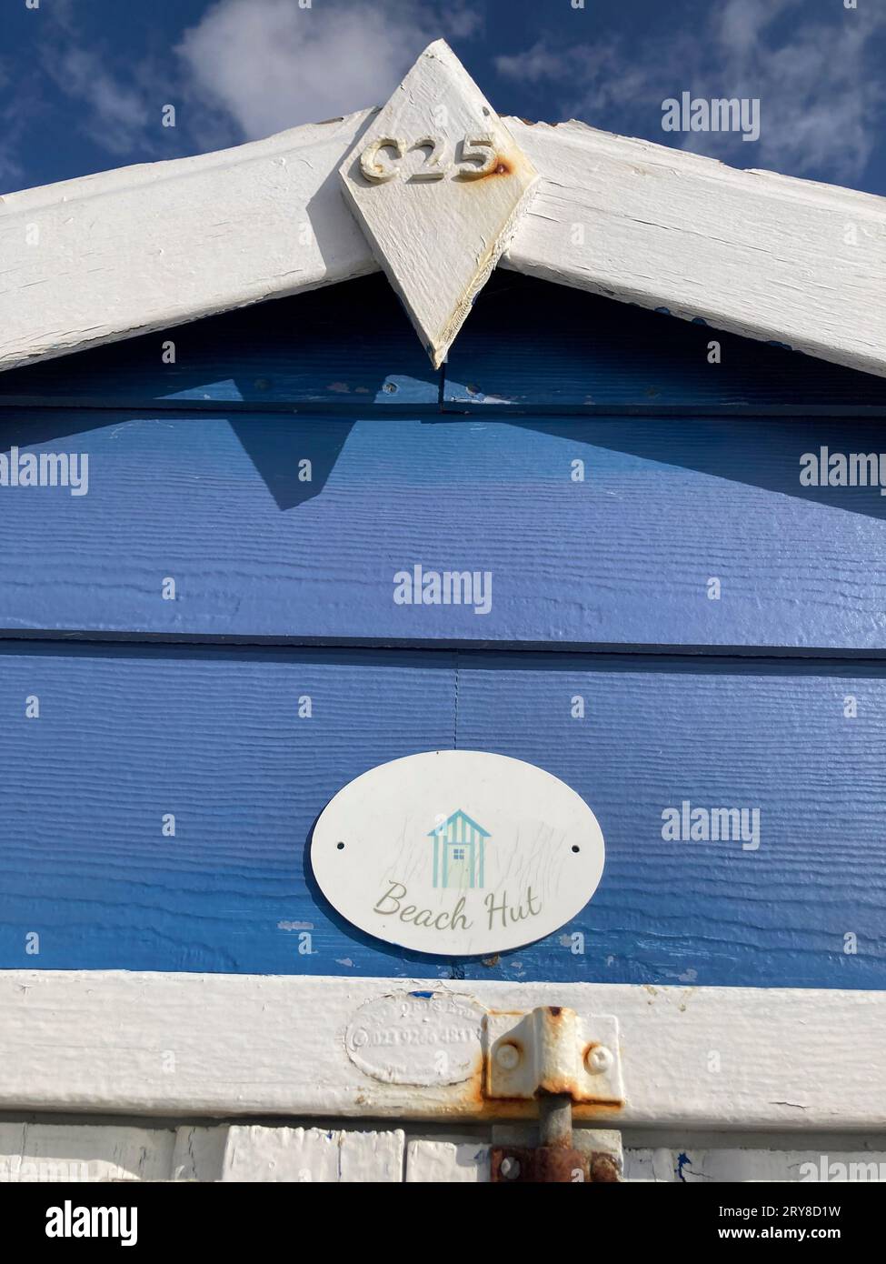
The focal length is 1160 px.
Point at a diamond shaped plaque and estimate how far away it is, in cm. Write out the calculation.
Position in the image: (436, 194)
Opposite edges: (439, 39), (439, 366)
Apparent size = 366 − 39 = 327 px
Actual size ≈ 23.5 cm
Depth = focal length × actual size ÷ apparent size = 1160 × 23.5 ÷ 327 = 83.4 cm
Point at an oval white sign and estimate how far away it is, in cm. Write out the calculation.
Position in the image: (458, 852)
Opposite edges: (311, 849), (602, 855)
Apparent size = √((602 − 311)² + (855 − 849)²) = 291 px
Actual size ≈ 20.3 cm
Depth = focal length × actual size ÷ apparent size = 1160 × 20.3 ÷ 291 = 80.9 cm
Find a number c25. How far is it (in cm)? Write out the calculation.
Position in the image: (435, 161)
Opposite edges: (361, 161), (497, 155)
Apparent size = √((497 − 361)² + (161 − 155)²) = 136 px
Actual size ≈ 9.8 cm
Depth = focal length × actual size ÷ apparent size = 1160 × 9.8 ÷ 136 = 83.6 cm
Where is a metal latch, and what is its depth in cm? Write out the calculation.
Position in the image: (555, 1083)
Opposite edges: (547, 1007), (562, 1182)
Apparent size = √((562 − 547)² + (1182 − 1007)²) = 176 px
Actual size ≈ 11.3 cm
Depth = focal length × actual size ÷ apparent size = 1160 × 11.3 ÷ 176 = 74.5 cm
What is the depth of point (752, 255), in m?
0.832
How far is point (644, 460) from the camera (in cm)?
88.0
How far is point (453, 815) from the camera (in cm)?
81.5
